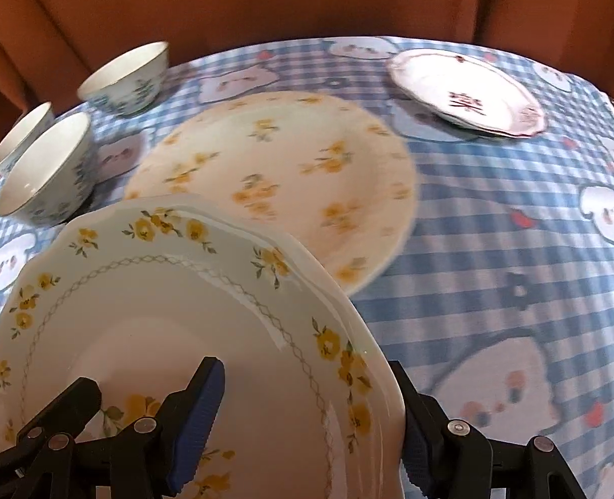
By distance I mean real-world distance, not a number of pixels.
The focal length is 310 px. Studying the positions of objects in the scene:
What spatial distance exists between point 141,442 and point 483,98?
38.7 centimetres

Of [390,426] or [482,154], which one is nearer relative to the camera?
[390,426]

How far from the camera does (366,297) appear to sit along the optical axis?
17.6cm

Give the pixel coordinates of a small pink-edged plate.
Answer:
[466,92]

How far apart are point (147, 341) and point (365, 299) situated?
0.391ft

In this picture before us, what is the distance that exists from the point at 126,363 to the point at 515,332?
216mm

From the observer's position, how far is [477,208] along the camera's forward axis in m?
0.204

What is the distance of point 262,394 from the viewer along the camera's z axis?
10.7 centimetres

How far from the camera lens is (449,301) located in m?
0.170

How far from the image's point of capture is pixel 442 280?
17.7cm

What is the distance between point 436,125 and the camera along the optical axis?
0.840ft

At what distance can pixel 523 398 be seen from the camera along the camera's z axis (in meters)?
0.134

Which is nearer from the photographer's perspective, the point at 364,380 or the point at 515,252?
the point at 364,380

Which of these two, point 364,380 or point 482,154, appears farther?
point 482,154

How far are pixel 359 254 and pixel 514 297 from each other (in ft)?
0.369

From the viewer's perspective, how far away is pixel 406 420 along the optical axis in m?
0.077

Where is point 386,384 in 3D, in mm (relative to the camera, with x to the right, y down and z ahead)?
(24, 39, 83)

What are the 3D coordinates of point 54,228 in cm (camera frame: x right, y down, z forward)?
(-25.2, -3.0, 23.5)
